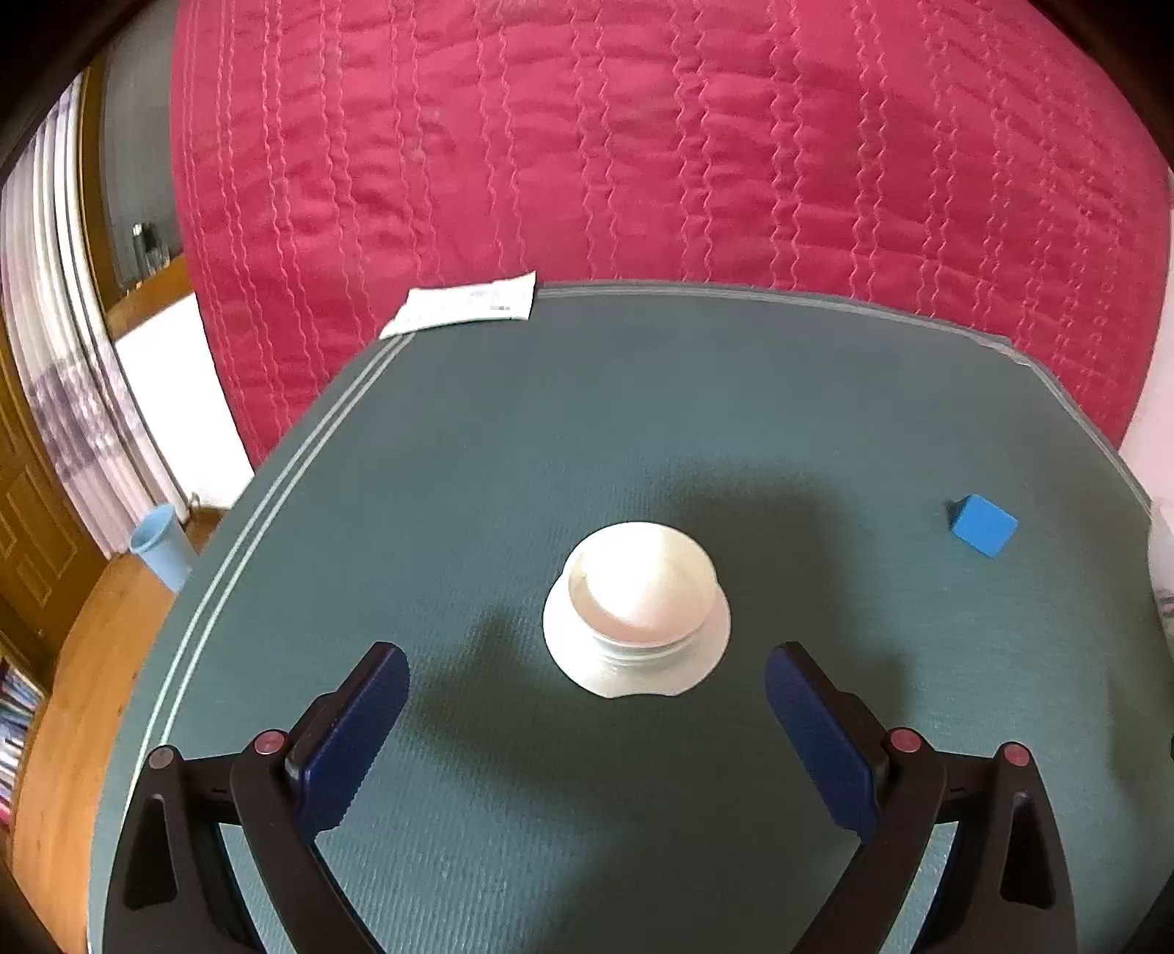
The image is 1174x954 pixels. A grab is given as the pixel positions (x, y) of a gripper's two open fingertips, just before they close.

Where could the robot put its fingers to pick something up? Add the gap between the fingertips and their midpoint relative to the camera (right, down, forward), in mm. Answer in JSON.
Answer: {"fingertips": [[528, 608], [741, 619]], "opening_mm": 75, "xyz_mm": [16, 34, 152]}

